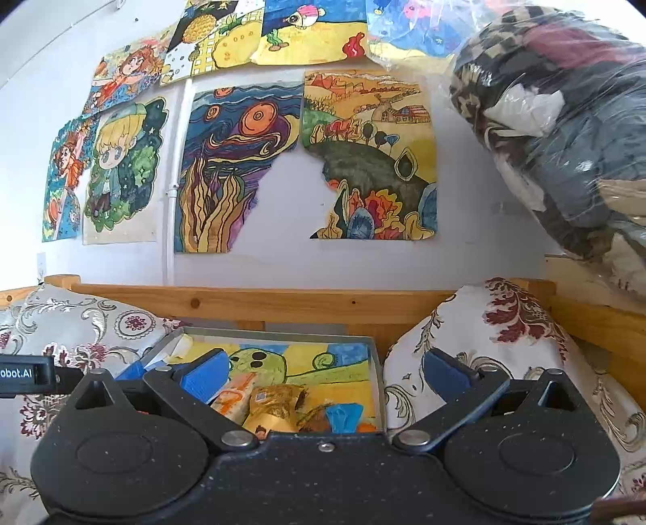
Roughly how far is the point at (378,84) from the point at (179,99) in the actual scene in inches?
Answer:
18.0 inches
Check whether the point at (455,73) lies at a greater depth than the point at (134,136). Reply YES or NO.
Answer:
NO
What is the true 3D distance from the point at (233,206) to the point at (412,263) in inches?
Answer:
14.5 inches
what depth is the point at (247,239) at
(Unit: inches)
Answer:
22.7 inches
